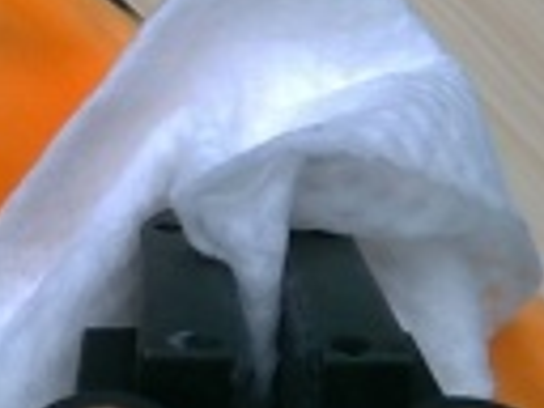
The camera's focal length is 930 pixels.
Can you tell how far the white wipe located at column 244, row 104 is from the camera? 9.2 cm
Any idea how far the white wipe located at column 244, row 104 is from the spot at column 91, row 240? 2.0 cm
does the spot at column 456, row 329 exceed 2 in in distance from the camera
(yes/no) yes
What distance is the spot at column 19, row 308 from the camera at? 9.0 cm
